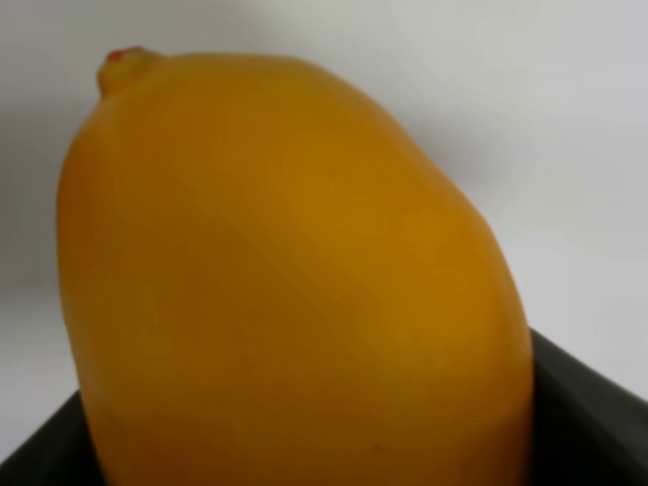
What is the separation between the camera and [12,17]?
13.7 cm

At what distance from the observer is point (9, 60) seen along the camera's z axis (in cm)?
13.9

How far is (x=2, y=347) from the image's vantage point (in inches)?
6.13

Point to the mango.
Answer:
[294,294]
